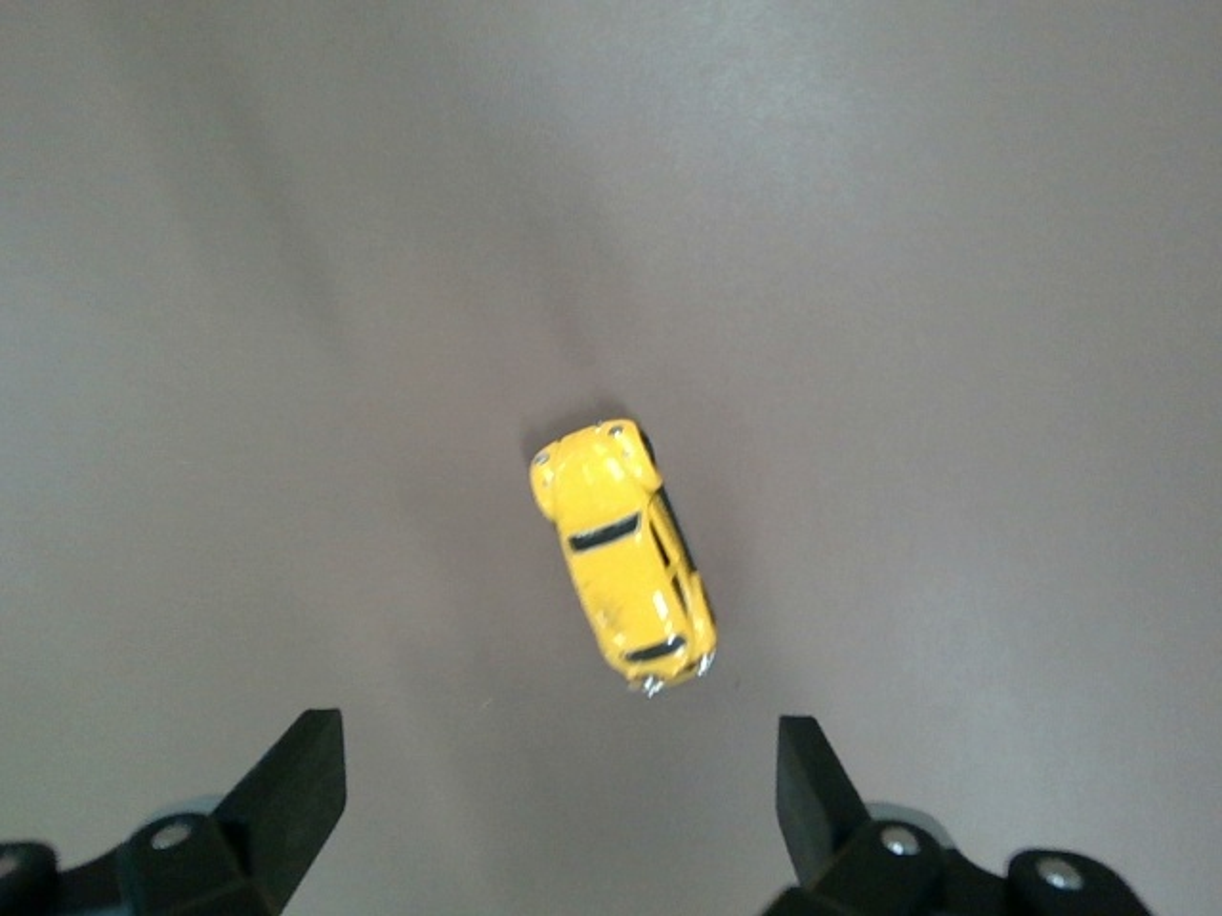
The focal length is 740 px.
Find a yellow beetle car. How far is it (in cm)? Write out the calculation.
Pixel: (596, 478)
Edges: (576, 431), (677, 683)
Size in the image = sqrt((677 - 576)^2 + (683 - 431)^2) = 271 px
Actual size ≈ 10.9 cm
Distance = focal length * actual size / size in the image = 740 * 10.9 / 271 = 29.8 cm
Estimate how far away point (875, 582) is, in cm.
29.7
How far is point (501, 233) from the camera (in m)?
0.287
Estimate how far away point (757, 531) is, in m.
0.299
